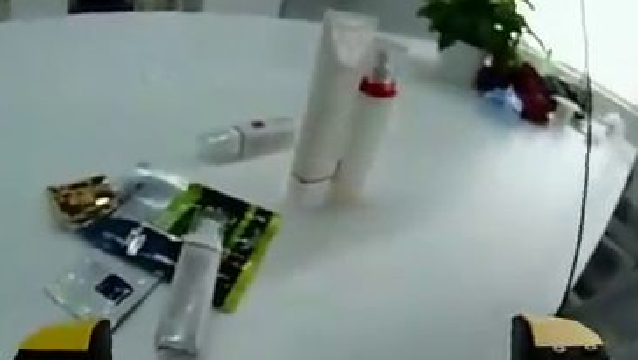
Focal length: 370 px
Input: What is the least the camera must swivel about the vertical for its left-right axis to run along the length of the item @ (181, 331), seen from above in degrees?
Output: approximately 86 deg
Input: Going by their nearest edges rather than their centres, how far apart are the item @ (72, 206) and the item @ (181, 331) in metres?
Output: approximately 0.083 metres
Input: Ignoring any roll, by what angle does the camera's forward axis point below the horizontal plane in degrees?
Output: approximately 32 deg
